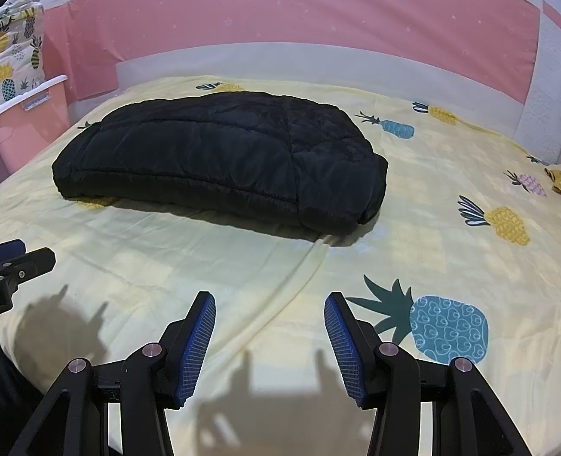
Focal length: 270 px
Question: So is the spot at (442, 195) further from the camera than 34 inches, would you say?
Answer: Nope.

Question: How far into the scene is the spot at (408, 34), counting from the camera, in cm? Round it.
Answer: About 62 centimetres.

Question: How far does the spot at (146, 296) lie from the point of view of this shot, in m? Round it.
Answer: About 0.23 metres.

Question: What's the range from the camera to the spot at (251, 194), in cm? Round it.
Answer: About 27 centimetres.

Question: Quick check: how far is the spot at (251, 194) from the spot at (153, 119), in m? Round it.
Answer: About 0.18 metres.

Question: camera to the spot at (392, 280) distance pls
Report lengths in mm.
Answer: About 270 millimetres.

